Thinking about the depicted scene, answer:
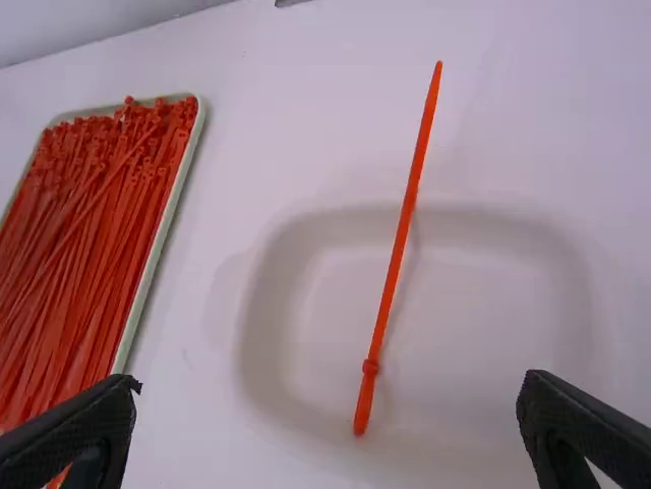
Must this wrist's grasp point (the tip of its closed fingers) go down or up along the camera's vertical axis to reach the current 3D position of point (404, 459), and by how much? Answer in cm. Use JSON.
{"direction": "down", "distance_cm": 7.2}

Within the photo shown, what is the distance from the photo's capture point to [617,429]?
6.5 cm

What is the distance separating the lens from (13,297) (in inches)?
15.36

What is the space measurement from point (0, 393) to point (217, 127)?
305 mm

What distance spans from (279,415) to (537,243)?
0.546 feet

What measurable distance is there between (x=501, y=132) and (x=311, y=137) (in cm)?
14.4

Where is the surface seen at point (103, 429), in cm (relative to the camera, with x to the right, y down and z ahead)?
(-4.7, 3.7, 8.2)

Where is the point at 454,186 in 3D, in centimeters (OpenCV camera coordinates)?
(8.3, -4.1, 26.0)

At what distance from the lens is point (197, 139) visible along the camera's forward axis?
383 mm

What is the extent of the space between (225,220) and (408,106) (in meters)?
0.171

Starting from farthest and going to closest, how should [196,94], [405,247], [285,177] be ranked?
[196,94] → [285,177] → [405,247]

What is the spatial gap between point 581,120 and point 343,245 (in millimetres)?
166

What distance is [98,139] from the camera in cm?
41.3

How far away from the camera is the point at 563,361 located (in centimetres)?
19.3

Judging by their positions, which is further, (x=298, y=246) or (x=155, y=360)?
(x=155, y=360)

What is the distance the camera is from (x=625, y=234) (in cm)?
21.1

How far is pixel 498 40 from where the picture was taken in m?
0.286

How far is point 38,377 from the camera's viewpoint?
1.098ft

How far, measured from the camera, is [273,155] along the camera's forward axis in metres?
0.336

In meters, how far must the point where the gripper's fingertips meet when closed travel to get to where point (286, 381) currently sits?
0.166

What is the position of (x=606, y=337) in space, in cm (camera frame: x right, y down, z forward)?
(13.7, 4.3, 19.3)

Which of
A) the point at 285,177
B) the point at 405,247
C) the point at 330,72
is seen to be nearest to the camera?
the point at 405,247

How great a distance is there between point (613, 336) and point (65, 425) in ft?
0.739

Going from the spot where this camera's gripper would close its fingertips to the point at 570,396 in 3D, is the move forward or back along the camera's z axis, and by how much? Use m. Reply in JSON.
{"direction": "back", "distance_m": 0.018}

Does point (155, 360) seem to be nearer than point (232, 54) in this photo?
Yes

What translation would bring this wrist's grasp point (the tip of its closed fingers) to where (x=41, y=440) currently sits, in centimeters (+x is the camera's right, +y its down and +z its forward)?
(-4.8, -0.3, -2.9)

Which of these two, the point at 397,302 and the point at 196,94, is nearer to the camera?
the point at 397,302
